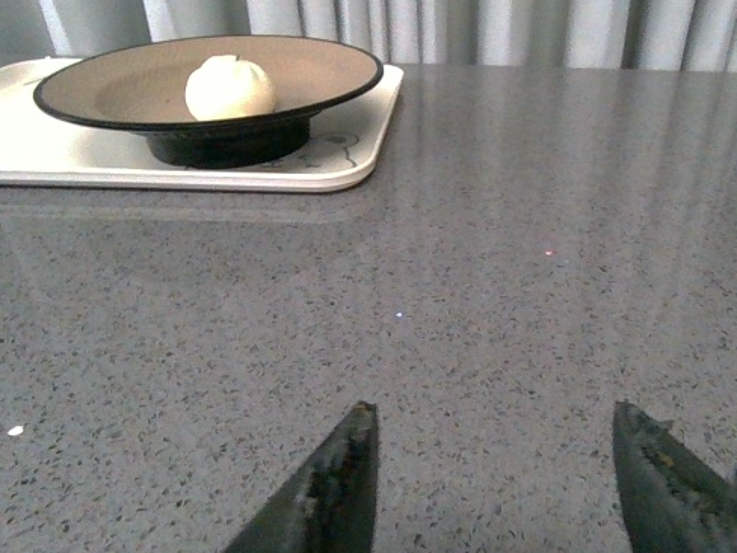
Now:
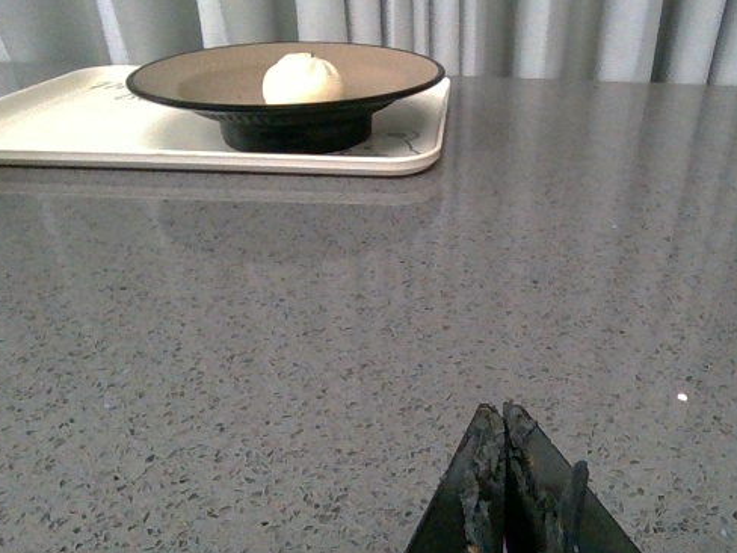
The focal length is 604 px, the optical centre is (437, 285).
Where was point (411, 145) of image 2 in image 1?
[348, 153]
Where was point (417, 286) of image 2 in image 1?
[320, 334]
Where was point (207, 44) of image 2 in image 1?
[153, 33]
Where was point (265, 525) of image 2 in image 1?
out of view
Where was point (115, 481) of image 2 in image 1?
out of view
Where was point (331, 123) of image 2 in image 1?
[258, 132]
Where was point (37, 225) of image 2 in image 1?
out of view
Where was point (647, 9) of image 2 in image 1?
out of view
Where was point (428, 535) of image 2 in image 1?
on the gripper
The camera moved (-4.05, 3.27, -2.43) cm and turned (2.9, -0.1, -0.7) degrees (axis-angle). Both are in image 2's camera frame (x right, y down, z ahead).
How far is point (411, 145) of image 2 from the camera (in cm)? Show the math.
Match in image 1: (348, 153)
Lens distortion: small
With the camera's turn undone = (348, 153) rotated by (-2.9, 0.1, 0.7) degrees = (351, 184)
Parallax in x = 351 - 411 = -60 px
Pixels from centre = 351 - 437 = -86 px
Depth = (focal length * move right - pixels from centre * move ahead) / parallax = (604 * (-4.05) - (-86) * (-2.43)) / (-60) = (-2446.2 - 208.98) / (-60) = -2655.18 / (-60) = 44.3 cm
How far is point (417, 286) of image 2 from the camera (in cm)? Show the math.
Match in image 1: (320, 334)
Lens distortion: small
With the camera's turn undone = (320, 334) rotated by (-2.9, 0.1, 0.7) degrees = (320, 363)
Parallax in x = 320 - 417 = -97 px
Pixels from centre = 320 - 437 = -117 px
Depth = (focal length * move right - pixels from centre * move ahead) / parallax = (604 * (-4.05) - (-117) * (-2.43)) / (-97) = (-2446.2 - 284.31) / (-97) = -2730.51 / (-97) = 28.1 cm
